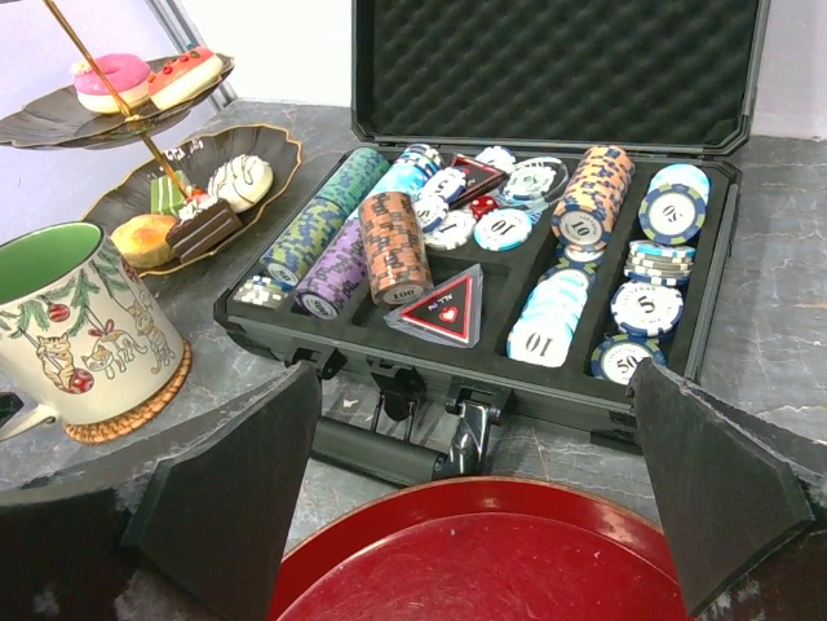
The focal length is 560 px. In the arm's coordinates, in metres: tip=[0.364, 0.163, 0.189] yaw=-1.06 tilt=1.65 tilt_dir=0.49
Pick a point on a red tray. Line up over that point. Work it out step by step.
Red tray: pixel (492, 549)
Spot straight below the gripper: (554, 586)
Error right in the image: about -0.031 m
Error up in the image: about 0.021 m
Image right, in the arm's axes = (cos(yaw), sin(yaw)) = (cos(-1.06), sin(-1.06)) = (0.489, -0.872)
Image up, in the arm's axes = (-sin(yaw), cos(yaw)) = (0.872, 0.489)
Move = error right * image right + error up * image up = -0.031 * (0.489, -0.872) + 0.021 * (0.872, 0.489) = (0.003, 0.037) m
Goal = tip + move = (0.364, 0.163) + (0.003, 0.037) = (0.367, 0.200) m
Distance to move = sqrt(0.003^2 + 0.037^2) = 0.037 m
Lined up already (within 0.02 m)? 0.037 >= 0.02, so no
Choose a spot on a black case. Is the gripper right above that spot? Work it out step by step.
Black case: pixel (545, 78)
Spot straight below the gripper: (554, 586)
Error right in the image: about 0.037 m
Error up in the image: about 0.347 m
Image right, in the arm's axes = (cos(yaw), sin(yaw)) = (cos(-1.06), sin(-1.06)) = (0.489, -0.872)
Image up, in the arm's axes = (-sin(yaw), cos(yaw)) = (0.872, 0.489)
Move = error right * image right + error up * image up = 0.037 * (0.489, -0.872) + 0.347 * (0.872, 0.489) = (0.321, 0.137) m
Goal = tip + move = (0.364, 0.163) + (0.321, 0.137) = (0.685, 0.300) m
Distance to move = sqrt(0.321^2 + 0.137^2) = 0.349 m
Lined up (within 0.02 m)? 0.349 >= 0.02, so no
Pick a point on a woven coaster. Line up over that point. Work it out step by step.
Woven coaster: pixel (101, 432)
Spot straight below the gripper: (554, 586)
Error right in the image: about -0.324 m
Error up in the image: about 0.128 m
Image right, in the arm's axes = (cos(yaw), sin(yaw)) = (cos(-1.06), sin(-1.06)) = (0.489, -0.872)
Image up, in the arm's axes = (-sin(yaw), cos(yaw)) = (0.872, 0.489)
Move = error right * image right + error up * image up = -0.324 * (0.489, -0.872) + 0.128 * (0.872, 0.489) = (-0.047, 0.345) m
Goal = tip + move = (0.364, 0.163) + (-0.047, 0.345) = (0.317, 0.508) m
Distance to move = sqrt((-0.047)^2 + 0.345^2) = 0.348 m
Lined up already (within 0.02 m)? 0.348 >= 0.02, so no
